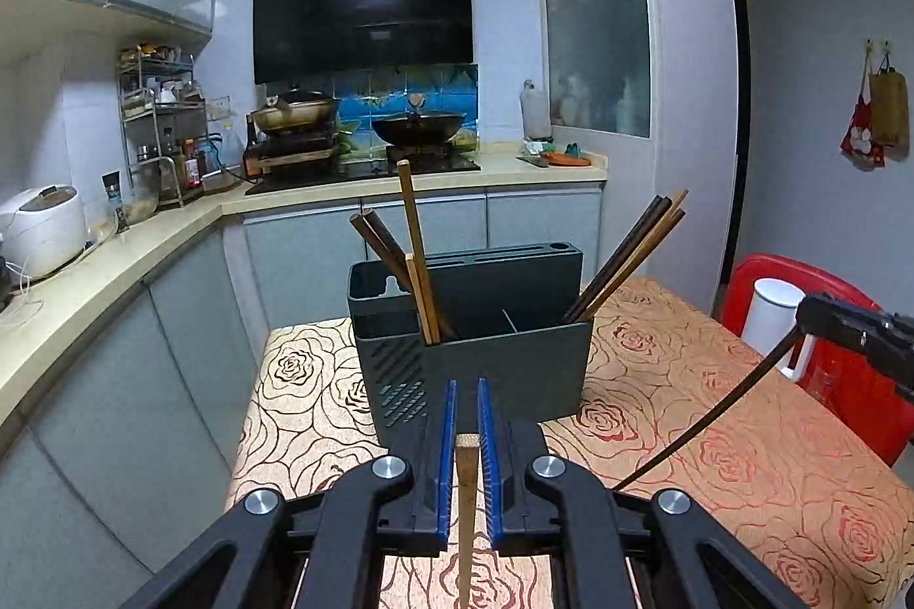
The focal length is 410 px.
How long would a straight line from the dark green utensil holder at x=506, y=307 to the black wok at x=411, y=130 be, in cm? 98.7
